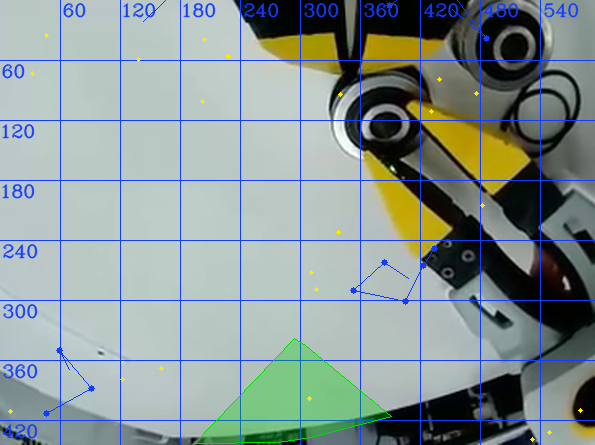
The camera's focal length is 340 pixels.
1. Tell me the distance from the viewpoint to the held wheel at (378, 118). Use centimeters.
around 12.6 cm
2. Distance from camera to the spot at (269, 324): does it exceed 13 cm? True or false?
true
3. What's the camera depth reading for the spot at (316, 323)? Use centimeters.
around 28.5 cm
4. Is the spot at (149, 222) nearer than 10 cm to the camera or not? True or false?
false
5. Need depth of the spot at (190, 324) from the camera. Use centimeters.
around 28.8 cm
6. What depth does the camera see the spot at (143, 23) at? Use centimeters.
around 11.3 cm
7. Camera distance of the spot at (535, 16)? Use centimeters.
around 8.8 cm
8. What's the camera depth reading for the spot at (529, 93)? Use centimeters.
around 12.8 cm
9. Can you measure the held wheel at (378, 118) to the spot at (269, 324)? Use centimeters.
around 21.1 cm
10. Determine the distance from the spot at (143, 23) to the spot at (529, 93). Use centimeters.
around 17.5 cm
